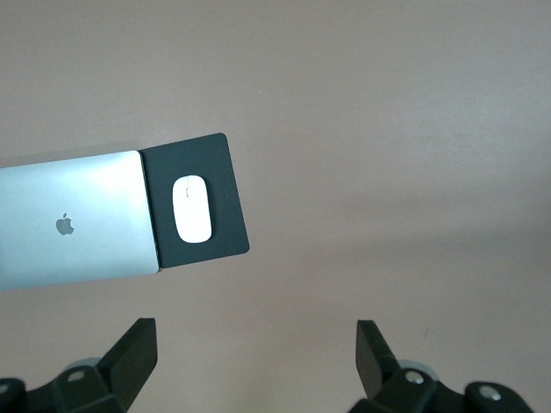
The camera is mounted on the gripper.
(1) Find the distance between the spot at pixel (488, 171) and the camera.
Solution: The spot at pixel (488, 171) sits about 565 millimetres away.
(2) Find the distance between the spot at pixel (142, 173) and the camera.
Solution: The spot at pixel (142, 173) sits about 570 millimetres away.
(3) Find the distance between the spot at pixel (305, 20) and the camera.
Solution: The spot at pixel (305, 20) sits about 551 millimetres away.
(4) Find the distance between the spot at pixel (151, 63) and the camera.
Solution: The spot at pixel (151, 63) sits about 563 millimetres away.
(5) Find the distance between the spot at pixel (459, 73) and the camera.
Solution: The spot at pixel (459, 73) sits about 553 millimetres away.
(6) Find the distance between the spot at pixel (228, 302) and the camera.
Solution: The spot at pixel (228, 302) sits about 596 millimetres away.
